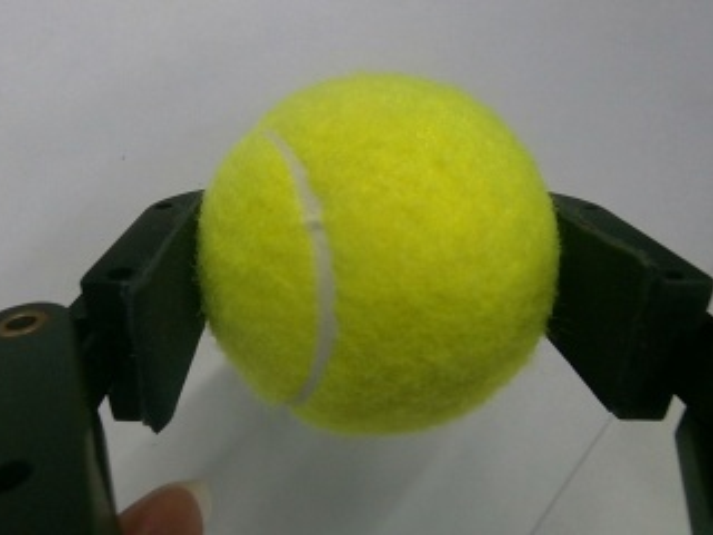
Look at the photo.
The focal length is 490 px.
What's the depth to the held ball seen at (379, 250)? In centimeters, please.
5.9
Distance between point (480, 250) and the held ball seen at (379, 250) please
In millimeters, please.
13
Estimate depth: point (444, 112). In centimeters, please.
6.6
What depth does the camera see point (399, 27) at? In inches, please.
8.9
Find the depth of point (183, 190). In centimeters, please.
17.3
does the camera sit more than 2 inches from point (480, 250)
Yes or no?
Yes
